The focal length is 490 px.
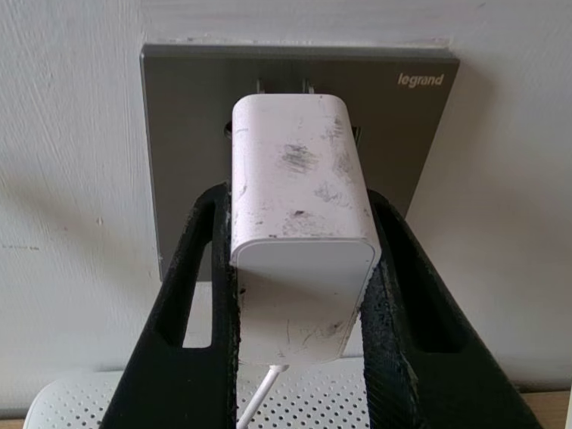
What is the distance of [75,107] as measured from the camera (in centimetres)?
14.1

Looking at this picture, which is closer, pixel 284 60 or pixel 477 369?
pixel 477 369

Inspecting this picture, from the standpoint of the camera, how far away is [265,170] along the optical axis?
107 mm

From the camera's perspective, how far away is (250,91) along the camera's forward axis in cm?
13.6

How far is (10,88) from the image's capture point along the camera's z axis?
13.4cm

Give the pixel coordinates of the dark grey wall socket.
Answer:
(416, 126)

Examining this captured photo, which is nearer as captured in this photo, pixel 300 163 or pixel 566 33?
pixel 300 163

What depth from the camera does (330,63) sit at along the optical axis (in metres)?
0.134

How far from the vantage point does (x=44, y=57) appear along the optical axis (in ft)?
0.427

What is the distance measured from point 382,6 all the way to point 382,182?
55 mm

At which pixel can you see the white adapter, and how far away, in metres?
(296,170), 0.107 metres

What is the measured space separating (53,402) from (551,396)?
267 millimetres

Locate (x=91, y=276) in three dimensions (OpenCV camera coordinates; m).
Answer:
(-0.076, 0.024, 0.186)

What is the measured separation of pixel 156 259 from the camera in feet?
0.604

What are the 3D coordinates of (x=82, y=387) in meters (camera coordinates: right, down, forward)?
(-0.092, 0.078, 0.213)

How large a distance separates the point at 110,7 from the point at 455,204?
13.3 cm

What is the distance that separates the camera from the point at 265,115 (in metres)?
0.118

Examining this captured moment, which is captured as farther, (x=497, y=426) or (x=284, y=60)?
(x=284, y=60)
